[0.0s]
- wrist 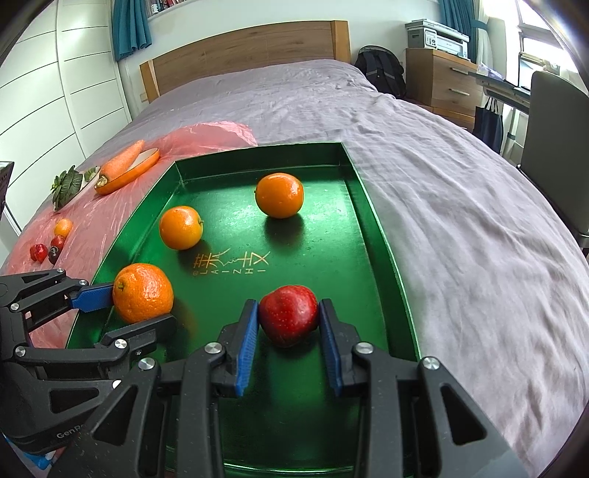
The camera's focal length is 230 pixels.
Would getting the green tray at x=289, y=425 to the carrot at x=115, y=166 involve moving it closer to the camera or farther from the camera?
Farther
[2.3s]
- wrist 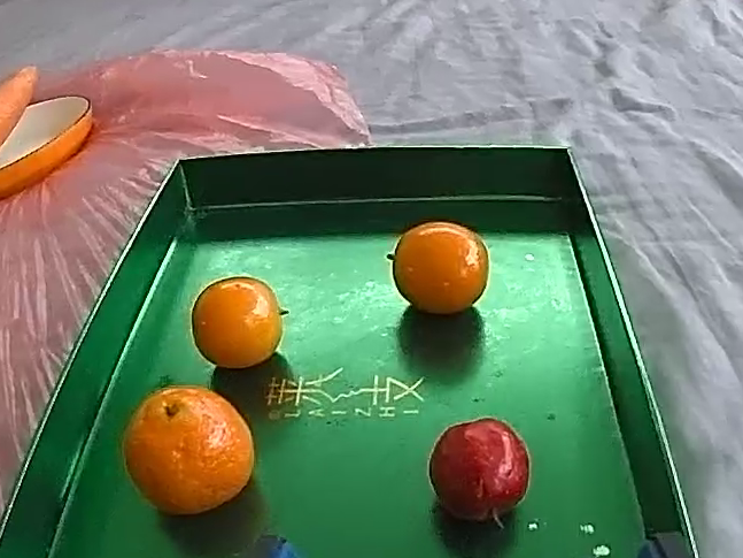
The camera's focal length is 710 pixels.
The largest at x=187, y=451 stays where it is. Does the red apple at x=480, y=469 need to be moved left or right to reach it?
Left
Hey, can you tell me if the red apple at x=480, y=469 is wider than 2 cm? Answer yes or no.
Yes
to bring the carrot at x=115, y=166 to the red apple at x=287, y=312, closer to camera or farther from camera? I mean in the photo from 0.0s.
Closer
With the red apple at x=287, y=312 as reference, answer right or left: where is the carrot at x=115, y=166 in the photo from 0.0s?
Left
